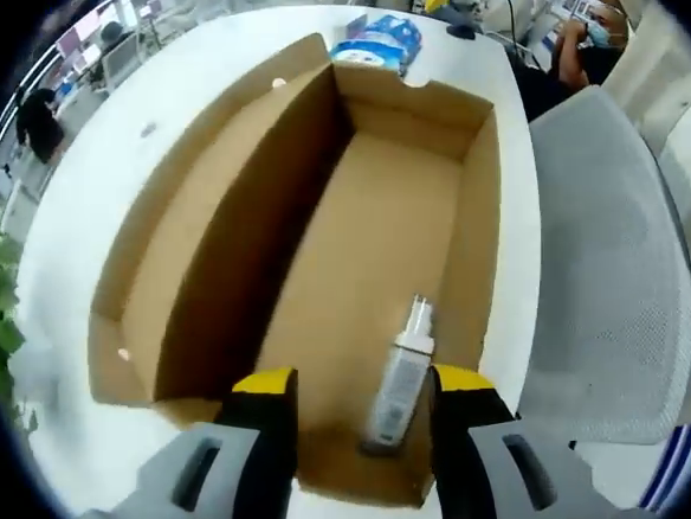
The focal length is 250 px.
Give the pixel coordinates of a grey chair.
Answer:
[604,273]

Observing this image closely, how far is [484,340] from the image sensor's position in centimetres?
10.1

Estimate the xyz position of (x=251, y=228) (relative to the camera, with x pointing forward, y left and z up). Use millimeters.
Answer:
(163, 65, 21)

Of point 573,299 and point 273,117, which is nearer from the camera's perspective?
point 273,117

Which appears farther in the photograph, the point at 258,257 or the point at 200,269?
the point at 258,257

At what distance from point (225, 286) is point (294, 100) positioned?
0.462 feet

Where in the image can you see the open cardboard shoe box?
(367,200)

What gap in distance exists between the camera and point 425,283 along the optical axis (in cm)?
19.9

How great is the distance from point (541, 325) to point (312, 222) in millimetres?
277

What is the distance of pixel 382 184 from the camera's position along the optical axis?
0.23 meters

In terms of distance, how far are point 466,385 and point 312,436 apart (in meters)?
0.13

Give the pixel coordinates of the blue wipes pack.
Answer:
(379, 38)

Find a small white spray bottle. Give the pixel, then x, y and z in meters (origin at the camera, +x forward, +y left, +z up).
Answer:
(398, 373), at (0.150, -0.034, -0.075)

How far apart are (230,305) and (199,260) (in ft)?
0.15

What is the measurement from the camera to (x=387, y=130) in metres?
0.24

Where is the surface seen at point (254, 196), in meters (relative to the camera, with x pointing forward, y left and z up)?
(0.156, 0.061, 0.042)

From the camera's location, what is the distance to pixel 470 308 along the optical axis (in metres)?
0.13

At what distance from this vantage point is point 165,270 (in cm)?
13.3

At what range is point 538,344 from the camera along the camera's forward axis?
206 mm

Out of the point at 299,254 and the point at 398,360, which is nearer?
the point at 398,360

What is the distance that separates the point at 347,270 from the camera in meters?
0.20
